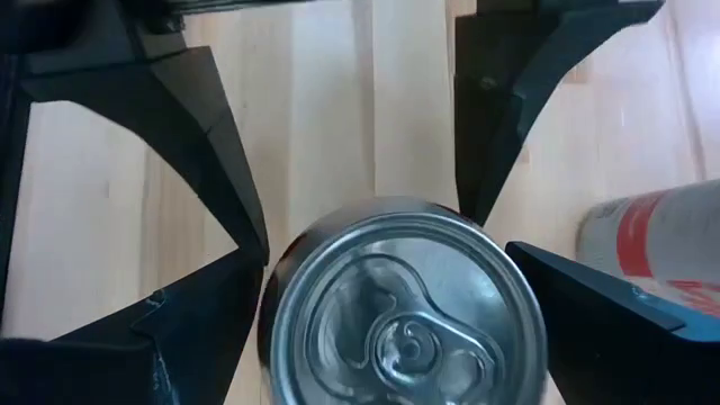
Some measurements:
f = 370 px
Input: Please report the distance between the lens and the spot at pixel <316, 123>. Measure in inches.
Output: 7.9 in
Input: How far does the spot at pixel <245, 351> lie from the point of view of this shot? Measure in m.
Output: 0.181 m
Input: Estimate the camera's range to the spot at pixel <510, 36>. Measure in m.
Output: 0.095 m
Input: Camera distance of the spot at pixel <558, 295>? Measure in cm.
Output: 8.4 cm
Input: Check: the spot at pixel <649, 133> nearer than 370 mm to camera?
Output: Yes
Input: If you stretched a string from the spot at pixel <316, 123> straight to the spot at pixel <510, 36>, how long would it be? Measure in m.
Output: 0.123 m
